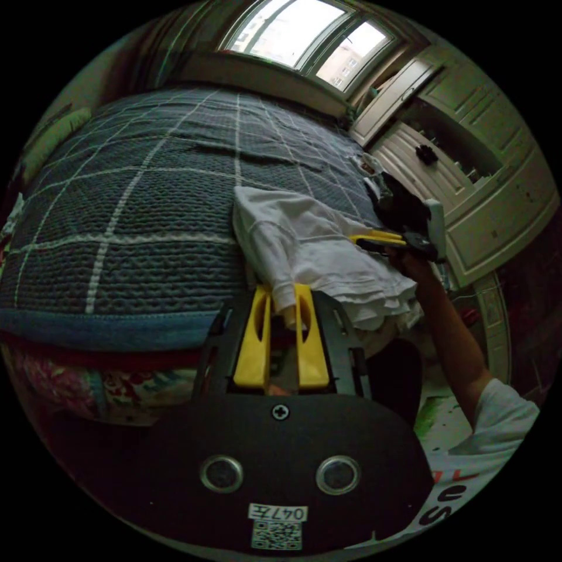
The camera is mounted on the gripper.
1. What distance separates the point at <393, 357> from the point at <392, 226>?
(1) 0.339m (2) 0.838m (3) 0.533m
(3)
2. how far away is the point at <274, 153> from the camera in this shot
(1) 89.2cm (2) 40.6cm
(2)
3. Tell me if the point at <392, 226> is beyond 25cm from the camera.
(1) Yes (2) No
(1)
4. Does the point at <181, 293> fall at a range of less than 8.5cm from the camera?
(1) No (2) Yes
(1)
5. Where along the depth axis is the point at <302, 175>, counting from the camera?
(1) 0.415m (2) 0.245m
(1)
